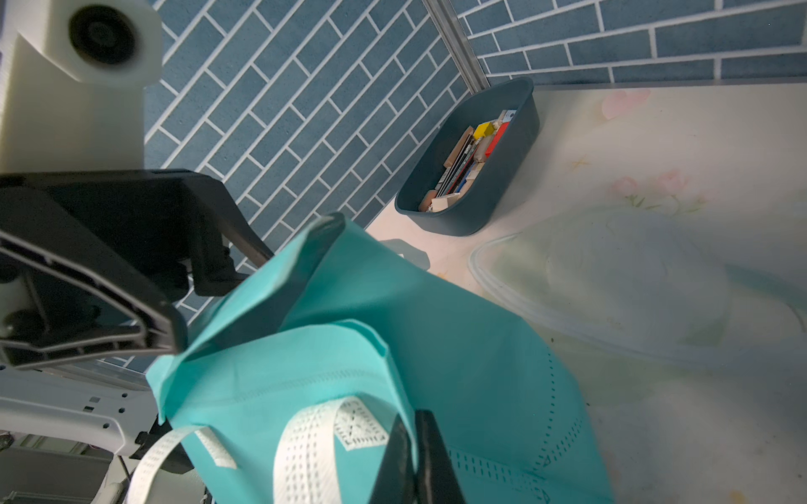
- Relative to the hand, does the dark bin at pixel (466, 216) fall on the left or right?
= right
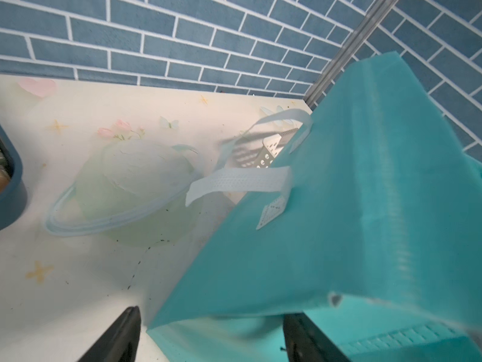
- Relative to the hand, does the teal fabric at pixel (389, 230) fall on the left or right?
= right
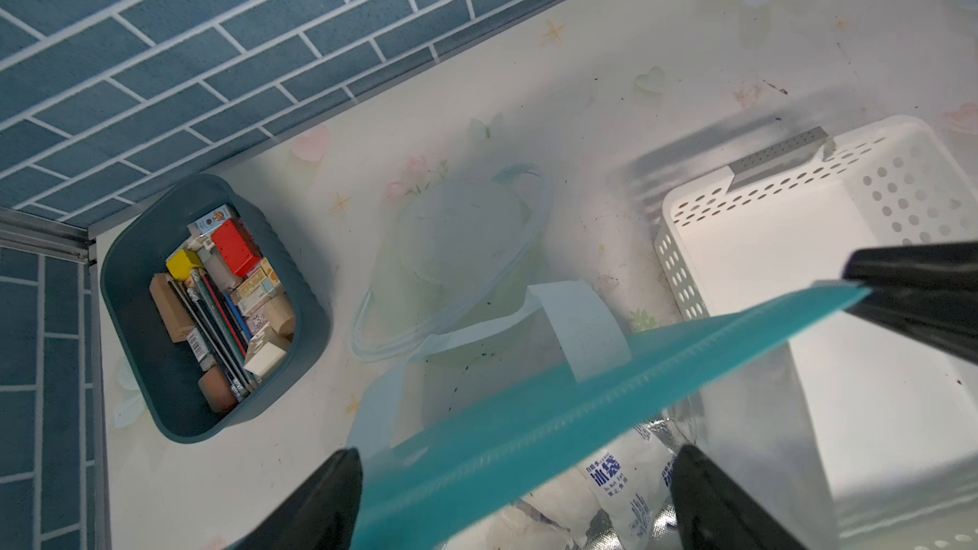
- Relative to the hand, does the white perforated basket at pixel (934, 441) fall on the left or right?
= right
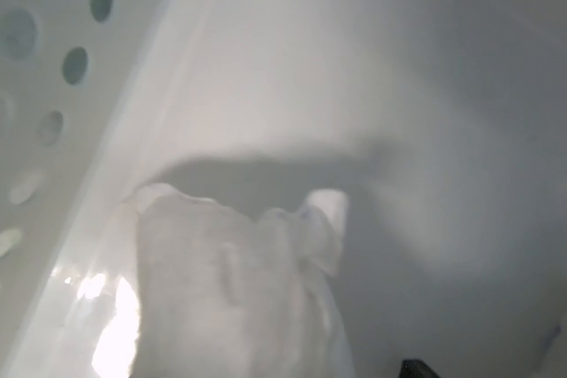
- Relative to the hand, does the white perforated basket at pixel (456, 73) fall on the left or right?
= right
